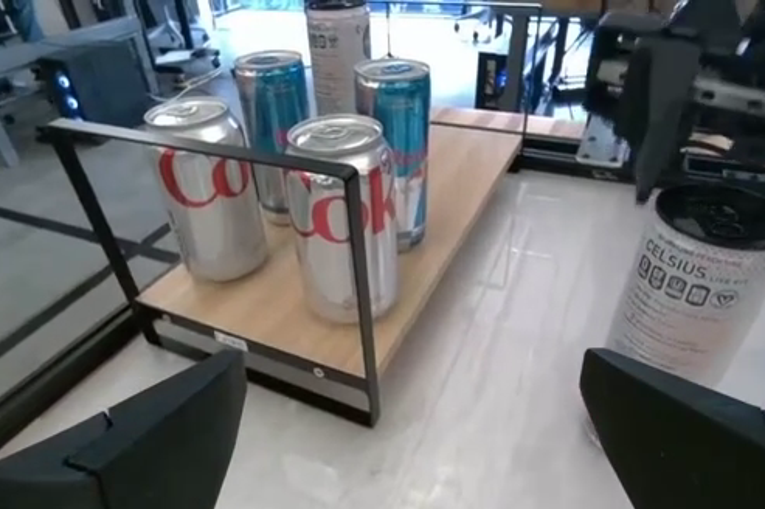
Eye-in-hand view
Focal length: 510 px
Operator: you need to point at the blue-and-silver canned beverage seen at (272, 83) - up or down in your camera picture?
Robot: Up
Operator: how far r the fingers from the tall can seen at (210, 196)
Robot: 26.2 cm
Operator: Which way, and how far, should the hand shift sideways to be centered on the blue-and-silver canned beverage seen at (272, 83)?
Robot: 8.2 cm left
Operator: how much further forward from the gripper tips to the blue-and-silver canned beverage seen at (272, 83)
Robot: 30.0 cm
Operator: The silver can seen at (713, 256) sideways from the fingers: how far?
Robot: 12.6 cm right
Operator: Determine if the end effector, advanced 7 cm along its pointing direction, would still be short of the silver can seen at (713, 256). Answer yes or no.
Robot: Yes
